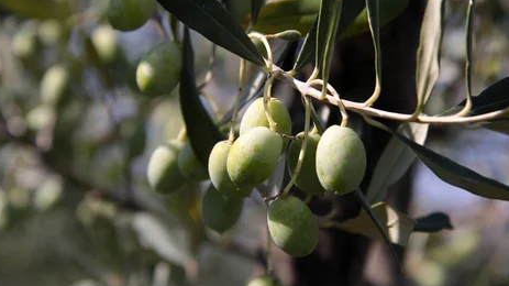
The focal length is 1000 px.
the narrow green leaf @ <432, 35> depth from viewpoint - 32.9 centimeters
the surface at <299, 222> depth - 33.1 centimeters
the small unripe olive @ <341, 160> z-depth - 30.8 centimeters
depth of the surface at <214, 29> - 33.4 centimeters
